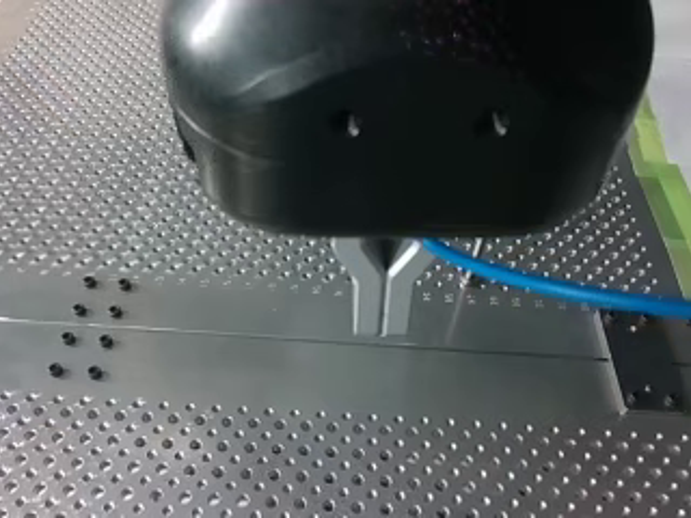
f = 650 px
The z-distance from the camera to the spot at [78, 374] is 51.0 cm.
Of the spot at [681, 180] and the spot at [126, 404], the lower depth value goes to the spot at [126, 404].
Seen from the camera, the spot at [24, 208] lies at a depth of 62.8 cm.
